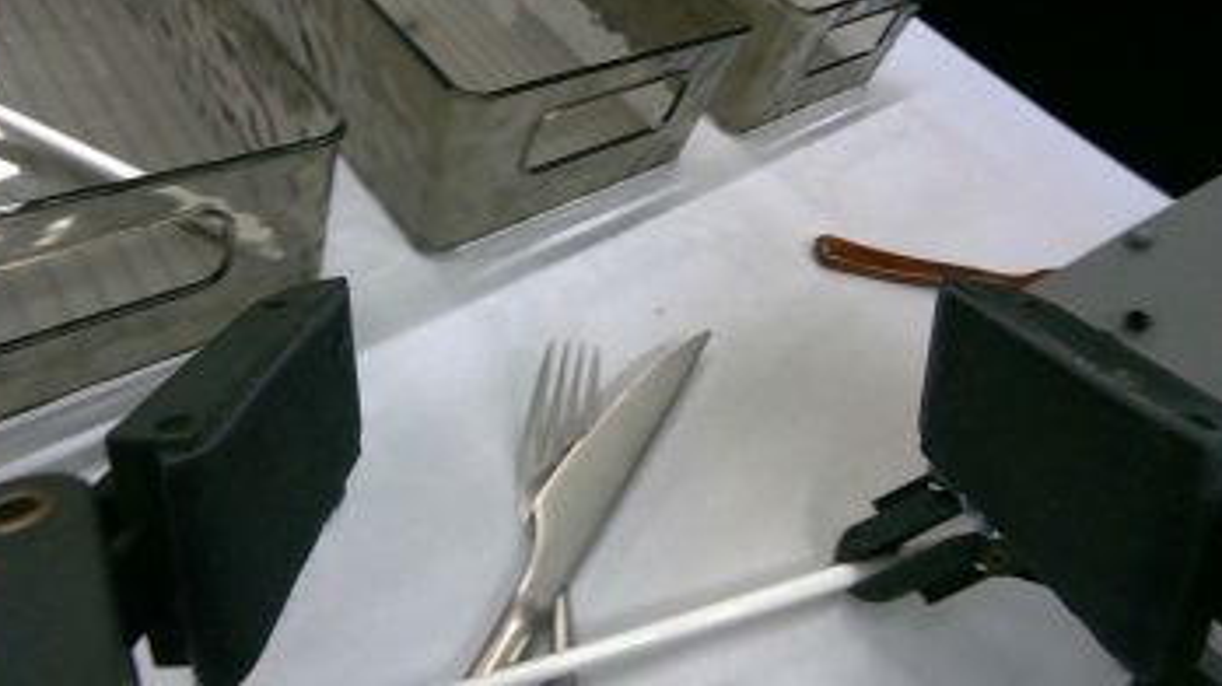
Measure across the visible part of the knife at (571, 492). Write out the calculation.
Real span ≈ 2.1 cm
Edges: (550, 480), (607, 514)
Apparent span = √((607 - 550)² + (514 - 480)²) = 66 px
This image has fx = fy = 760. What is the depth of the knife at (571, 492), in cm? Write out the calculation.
Depth = focal length × real span / apparent span = 760 × 2.1 / 66 = 24.2 cm
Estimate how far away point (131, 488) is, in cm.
6.4
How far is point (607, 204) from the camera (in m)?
0.335
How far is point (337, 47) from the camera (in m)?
0.275
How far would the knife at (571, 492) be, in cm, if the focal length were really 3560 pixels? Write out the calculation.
Depth = focal length × real span / apparent span = 3560 × 2.1 / 66 = 113.3 cm
